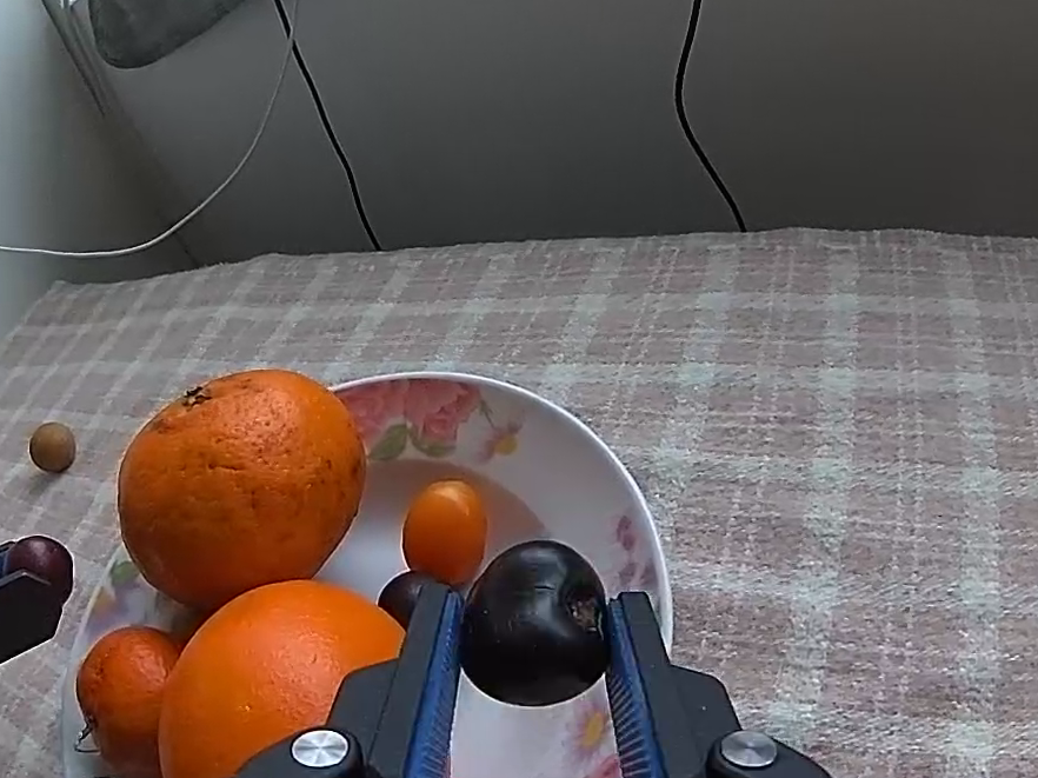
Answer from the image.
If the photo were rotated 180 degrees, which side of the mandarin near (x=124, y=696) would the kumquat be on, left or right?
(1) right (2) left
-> 2
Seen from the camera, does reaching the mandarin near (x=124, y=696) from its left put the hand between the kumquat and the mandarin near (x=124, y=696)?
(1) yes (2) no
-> 2
